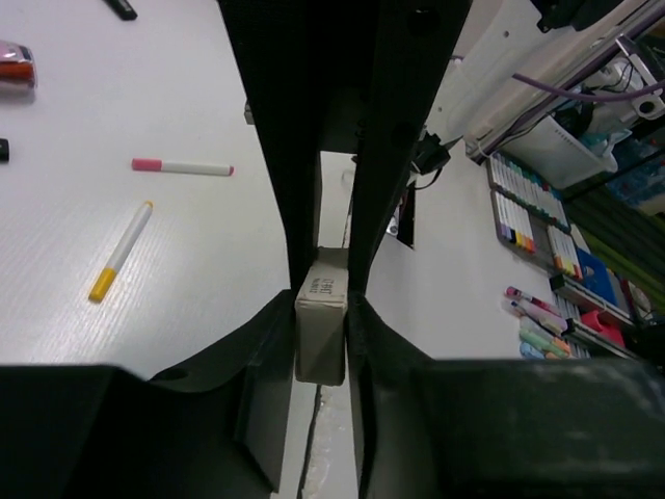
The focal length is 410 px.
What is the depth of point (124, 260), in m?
0.409
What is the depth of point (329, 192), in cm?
62.7
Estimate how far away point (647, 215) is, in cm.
388.7
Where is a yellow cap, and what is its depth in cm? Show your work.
Location: (105, 280)
Edge pixels: (94, 301), (111, 268)
Span in pixels = sqrt((111 - 94)^2 + (301 - 268)^2) = 37 px
True span ≈ 3.4 cm
Distance = focal length * true span / span in pixels = 410 * 3.4 / 37 = 37.7 cm
